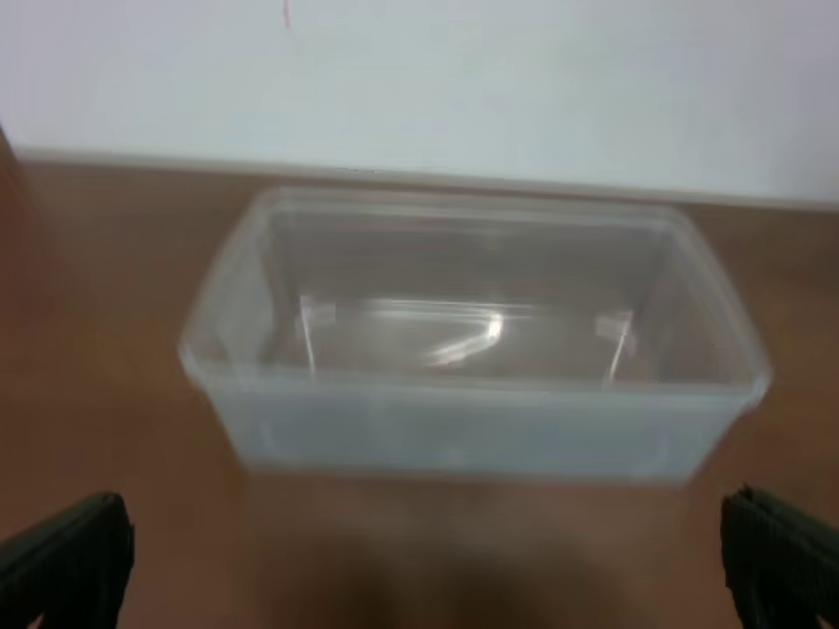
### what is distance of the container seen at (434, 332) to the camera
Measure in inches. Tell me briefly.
18 inches or so.

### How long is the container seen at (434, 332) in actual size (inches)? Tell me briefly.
Best guess, 13 inches.

